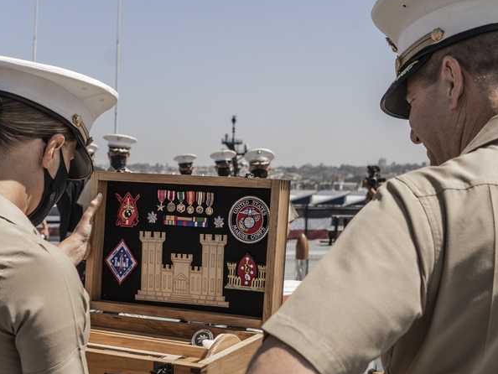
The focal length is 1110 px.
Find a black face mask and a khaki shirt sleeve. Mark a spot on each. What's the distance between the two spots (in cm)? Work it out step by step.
Black face mask: pixel (49, 193), depth ≈ 210.3 cm
Khaki shirt sleeve: pixel (361, 290), depth ≈ 163.3 cm
Difference in the image plane ≈ 56.5 cm
Depth difference = 210.3 − 163.3 = 47.0 cm
Straight-line distance = √(difference in the image plane² + depth difference²) = √(56.5² + 47.0²) = 73.5 cm
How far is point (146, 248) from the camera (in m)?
2.733
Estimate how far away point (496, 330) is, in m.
1.680
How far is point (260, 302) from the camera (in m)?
2.588
